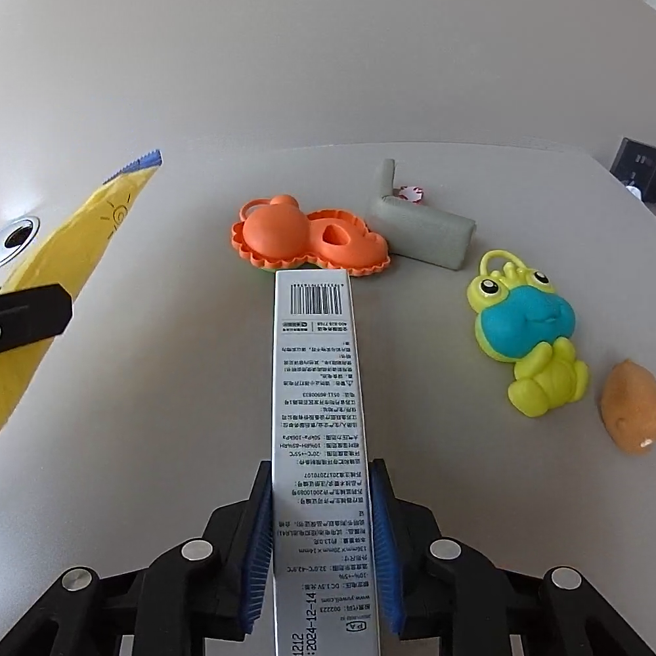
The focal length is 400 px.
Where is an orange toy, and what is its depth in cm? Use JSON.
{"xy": [273, 233], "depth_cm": 18.1}
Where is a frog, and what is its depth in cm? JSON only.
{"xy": [524, 325], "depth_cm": 15.7}
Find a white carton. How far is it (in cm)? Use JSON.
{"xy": [328, 654], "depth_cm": 8.8}
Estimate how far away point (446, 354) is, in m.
0.18
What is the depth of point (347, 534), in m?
0.10
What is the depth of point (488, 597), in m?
0.06
